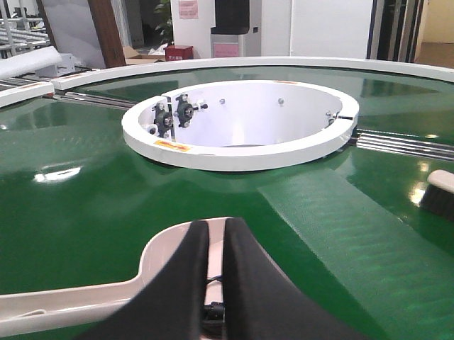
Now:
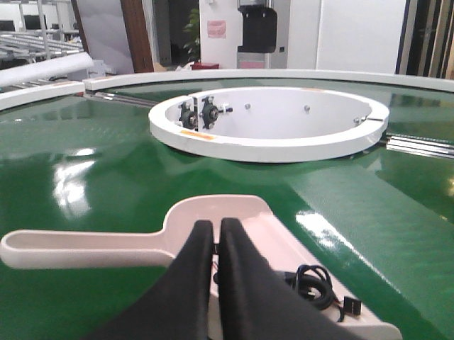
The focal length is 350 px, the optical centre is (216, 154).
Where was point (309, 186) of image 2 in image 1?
[283, 196]
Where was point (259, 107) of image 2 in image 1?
[234, 101]
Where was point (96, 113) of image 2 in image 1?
[67, 119]
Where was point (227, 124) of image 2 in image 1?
[202, 121]
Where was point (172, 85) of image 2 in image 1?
[145, 78]
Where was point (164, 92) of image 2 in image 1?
[137, 87]
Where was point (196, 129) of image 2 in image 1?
[172, 131]
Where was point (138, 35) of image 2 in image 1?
[106, 26]
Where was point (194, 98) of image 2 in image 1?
[168, 98]
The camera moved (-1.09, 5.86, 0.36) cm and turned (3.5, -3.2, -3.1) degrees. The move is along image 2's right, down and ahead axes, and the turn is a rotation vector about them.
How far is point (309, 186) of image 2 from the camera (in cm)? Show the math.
Same point in image 1: (283, 196)
Lens distortion: small
Without the rotation = (283, 196) rotated by (-3.5, 3.2, 3.1) degrees = (301, 223)
Shift in y = 223 − 186 = 37 px
Pixels from centre = 223 − 154 = 69 px
Depth = (focal length × move down − pixels from centre × move ahead) ÷ shift = (350 × 5.86 − 69 × 0.36) ÷ 37 = (2051 − 24.84) ÷ 37 = 2026.16 ÷ 37 = 54.8 cm
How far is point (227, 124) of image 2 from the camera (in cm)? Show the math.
Same point in image 1: (202, 121)
Lens distortion: small
Without the rotation = (202, 121) rotated by (-3.5, 3.2, 3.1) degrees = (223, 142)
Shift in y = 142 − 124 = 18 px
Pixels from centre = 142 − 154 = -12 px
Depth = (focal length × move down − pixels from centre × move ahead) ÷ shift = (350 × 5.86 − (-12) × 0.36) ÷ 18 = (2051 − (-4.32)) ÷ 18 = 2055.32 ÷ 18 = 114.2 cm
